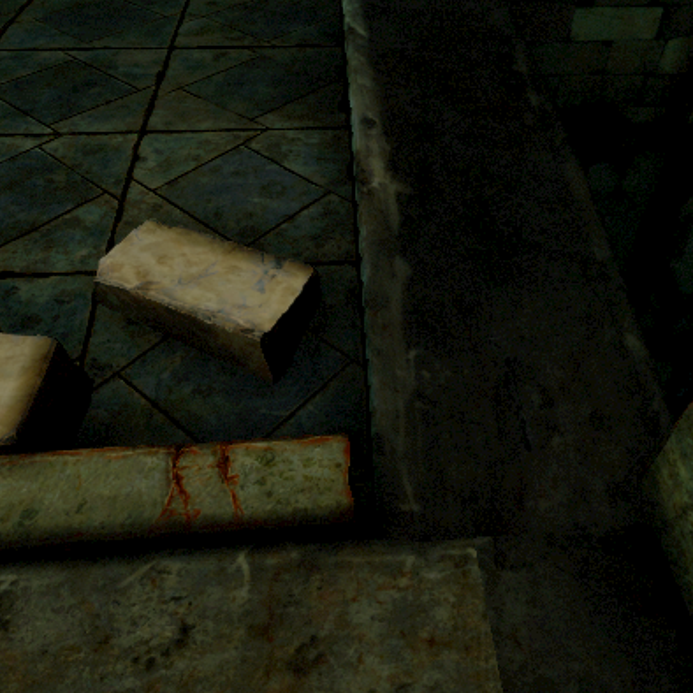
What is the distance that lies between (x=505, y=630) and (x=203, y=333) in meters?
1.17

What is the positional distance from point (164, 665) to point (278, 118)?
2111mm

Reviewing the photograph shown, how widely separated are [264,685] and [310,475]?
43 centimetres

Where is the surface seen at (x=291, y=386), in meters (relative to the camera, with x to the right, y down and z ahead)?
(-0.17, 0.12, 1.83)

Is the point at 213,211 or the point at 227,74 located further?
the point at 227,74

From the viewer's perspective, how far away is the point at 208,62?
281 cm

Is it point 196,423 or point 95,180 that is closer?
point 196,423

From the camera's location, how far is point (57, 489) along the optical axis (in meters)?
1.43

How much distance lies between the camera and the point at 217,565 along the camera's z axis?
132cm

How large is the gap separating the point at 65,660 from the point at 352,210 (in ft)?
5.29

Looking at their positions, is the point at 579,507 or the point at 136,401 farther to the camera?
the point at 136,401

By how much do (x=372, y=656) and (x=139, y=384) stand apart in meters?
1.09

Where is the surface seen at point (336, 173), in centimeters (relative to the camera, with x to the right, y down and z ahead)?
(-4, -73, 230)

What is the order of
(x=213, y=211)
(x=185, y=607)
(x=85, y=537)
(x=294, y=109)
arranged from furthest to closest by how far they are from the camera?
(x=294, y=109), (x=213, y=211), (x=85, y=537), (x=185, y=607)

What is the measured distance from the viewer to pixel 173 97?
262cm

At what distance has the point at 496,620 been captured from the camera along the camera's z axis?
1.22 meters

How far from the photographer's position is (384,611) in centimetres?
124

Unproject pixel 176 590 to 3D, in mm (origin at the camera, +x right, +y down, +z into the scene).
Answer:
(-357, 512, 1289)

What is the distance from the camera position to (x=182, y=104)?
2580 mm

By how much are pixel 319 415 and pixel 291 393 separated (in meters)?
0.12

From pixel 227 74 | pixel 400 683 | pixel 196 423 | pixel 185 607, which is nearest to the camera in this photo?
pixel 400 683

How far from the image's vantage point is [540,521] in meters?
1.34

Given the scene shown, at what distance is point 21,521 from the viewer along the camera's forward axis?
1382mm
